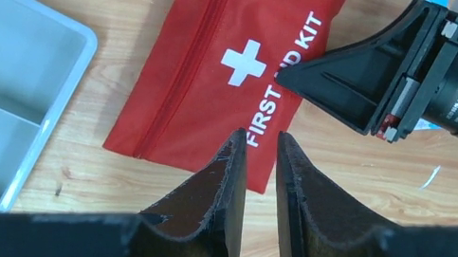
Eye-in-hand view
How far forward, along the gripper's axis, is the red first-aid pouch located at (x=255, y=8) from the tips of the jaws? 0.153 m.
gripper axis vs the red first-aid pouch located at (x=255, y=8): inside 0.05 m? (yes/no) No.
